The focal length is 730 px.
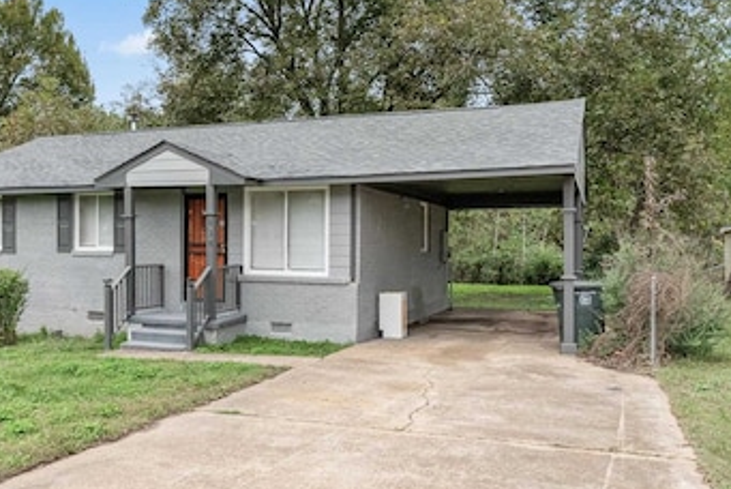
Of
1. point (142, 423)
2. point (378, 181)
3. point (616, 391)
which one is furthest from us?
point (378, 181)

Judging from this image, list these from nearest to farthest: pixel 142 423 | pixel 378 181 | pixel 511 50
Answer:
pixel 142 423
pixel 378 181
pixel 511 50

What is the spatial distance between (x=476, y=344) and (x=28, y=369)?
668cm

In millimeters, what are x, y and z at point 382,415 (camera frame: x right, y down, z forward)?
(143, 1612, 7107)

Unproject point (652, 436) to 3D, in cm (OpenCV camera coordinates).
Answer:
(238, 160, 652)

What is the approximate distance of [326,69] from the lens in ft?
76.4

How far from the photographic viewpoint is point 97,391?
782 centimetres

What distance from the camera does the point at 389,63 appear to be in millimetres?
21860

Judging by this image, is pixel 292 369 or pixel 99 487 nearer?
pixel 99 487

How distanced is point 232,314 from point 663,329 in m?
6.25

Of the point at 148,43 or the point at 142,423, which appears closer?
the point at 142,423

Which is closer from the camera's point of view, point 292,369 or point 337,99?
point 292,369

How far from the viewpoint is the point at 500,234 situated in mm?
31858

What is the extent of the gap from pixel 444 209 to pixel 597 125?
5.70 metres

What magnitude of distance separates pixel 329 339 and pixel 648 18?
15319 mm

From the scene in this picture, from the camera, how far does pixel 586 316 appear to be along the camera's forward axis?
1094cm

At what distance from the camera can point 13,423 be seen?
6.38m

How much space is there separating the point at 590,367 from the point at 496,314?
7.07 meters

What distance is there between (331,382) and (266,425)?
2041 millimetres

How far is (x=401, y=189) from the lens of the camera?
1343cm

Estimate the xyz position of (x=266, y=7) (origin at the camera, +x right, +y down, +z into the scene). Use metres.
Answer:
(-3.35, -8.01, 24.16)

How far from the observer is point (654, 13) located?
21.6 m

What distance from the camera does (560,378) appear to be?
910 cm
